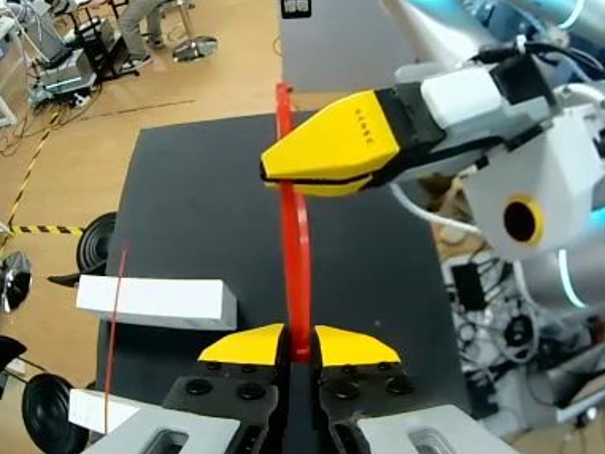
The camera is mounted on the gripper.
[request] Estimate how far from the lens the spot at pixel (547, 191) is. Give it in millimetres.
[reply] Approximately 132 mm.
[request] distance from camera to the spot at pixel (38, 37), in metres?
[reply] Approximately 1.691 m.
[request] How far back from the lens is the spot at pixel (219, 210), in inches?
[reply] Approximately 27.8 in.
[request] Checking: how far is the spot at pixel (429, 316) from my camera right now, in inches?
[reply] Approximately 23.0 in.
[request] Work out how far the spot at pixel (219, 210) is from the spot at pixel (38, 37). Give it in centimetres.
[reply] Approximately 253.1 cm.
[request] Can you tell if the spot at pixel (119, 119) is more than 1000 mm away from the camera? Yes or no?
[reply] Yes.
